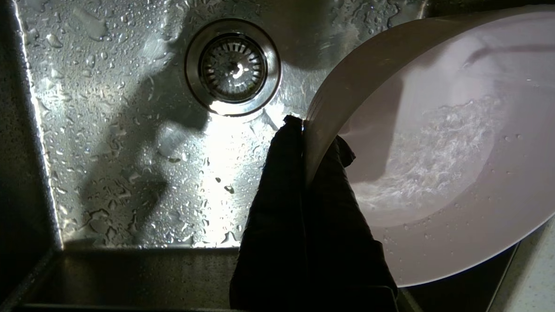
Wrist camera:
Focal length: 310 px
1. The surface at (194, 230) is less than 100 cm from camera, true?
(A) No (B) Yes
B
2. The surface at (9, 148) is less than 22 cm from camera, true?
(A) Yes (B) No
B
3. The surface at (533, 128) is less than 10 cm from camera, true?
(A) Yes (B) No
B
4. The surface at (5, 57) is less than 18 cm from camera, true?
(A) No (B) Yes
A
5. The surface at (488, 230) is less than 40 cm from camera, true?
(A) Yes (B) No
A
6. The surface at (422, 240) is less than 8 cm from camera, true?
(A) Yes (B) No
B
